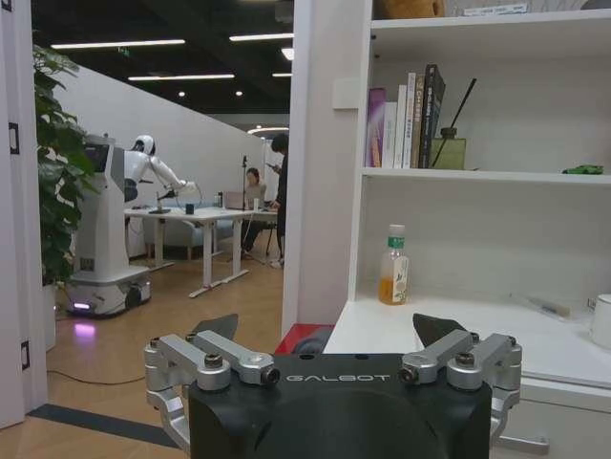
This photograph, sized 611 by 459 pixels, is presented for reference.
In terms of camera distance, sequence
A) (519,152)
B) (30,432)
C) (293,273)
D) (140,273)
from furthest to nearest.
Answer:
1. (140,273)
2. (30,432)
3. (293,273)
4. (519,152)

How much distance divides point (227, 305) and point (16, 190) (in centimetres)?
199.3

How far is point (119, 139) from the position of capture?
4511 mm

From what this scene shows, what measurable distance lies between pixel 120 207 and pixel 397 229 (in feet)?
8.44

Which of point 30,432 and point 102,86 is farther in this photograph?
point 102,86

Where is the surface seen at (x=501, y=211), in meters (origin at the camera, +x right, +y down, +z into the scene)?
(0.571, -0.065, 1.091)

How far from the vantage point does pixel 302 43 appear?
1171 millimetres

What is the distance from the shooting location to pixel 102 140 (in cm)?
274.0

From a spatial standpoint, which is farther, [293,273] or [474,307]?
[293,273]

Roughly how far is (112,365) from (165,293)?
4.839 ft

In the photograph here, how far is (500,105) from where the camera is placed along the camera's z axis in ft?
3.48

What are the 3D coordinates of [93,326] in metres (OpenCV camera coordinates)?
(-1.523, 0.660, 2.663)

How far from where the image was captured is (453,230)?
112.9cm

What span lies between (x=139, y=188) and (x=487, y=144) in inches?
170.06

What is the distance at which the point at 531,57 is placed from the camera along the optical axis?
3.322 ft

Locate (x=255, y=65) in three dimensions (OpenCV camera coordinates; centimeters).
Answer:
(-91.5, -302.9, 672.6)

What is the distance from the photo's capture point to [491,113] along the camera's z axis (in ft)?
3.51

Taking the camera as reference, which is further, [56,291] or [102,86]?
[102,86]

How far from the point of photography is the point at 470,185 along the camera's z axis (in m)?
1.10

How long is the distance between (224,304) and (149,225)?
2256 millimetres

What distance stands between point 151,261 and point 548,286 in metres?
4.63

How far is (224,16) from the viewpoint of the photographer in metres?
6.17

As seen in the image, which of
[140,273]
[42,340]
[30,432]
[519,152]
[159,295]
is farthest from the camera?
[159,295]
